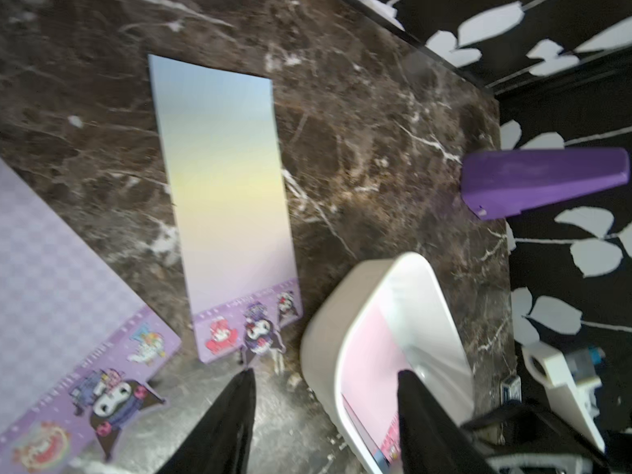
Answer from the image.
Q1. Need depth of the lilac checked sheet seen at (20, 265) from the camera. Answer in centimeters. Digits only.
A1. 14.9

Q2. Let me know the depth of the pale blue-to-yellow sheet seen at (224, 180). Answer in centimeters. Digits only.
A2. 21.8

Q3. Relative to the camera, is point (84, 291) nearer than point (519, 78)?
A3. yes

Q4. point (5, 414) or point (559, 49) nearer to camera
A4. point (5, 414)

